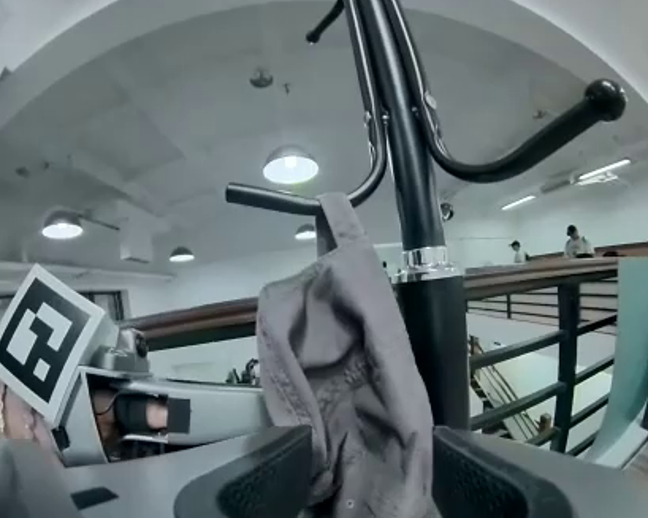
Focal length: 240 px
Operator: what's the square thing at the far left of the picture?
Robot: it's a white panel with a black and white square marker pattern on it.
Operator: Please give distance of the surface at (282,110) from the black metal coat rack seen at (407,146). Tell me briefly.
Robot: Approximately 3.34 metres.
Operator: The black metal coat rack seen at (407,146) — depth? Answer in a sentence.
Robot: It's about 0.17 metres away.
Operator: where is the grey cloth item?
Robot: hanging on a hook of the black rack
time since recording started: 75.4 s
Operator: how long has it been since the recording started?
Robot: 75.4 s
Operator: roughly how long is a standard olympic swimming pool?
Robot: 50 metres
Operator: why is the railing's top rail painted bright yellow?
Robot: it isn't yellow, the top rail is brown.
